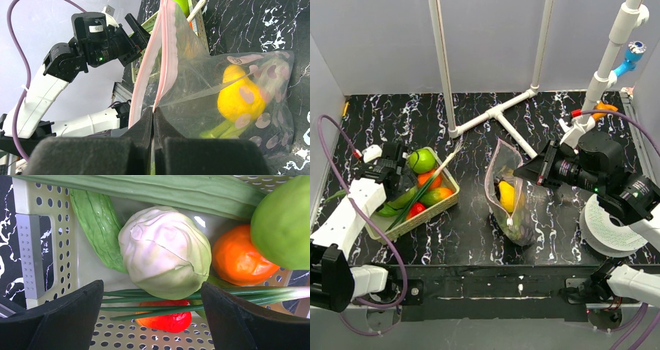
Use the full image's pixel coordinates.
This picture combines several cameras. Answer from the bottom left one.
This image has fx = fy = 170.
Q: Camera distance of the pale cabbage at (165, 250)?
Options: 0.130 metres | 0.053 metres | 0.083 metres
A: 0.130 metres
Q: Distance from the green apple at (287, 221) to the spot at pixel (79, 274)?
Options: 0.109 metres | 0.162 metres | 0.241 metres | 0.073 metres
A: 0.241 metres
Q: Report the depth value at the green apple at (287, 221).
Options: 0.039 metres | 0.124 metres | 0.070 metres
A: 0.124 metres
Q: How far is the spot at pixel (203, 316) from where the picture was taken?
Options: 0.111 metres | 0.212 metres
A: 0.212 metres
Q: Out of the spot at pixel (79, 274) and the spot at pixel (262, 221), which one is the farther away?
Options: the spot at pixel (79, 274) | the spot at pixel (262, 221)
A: the spot at pixel (79, 274)
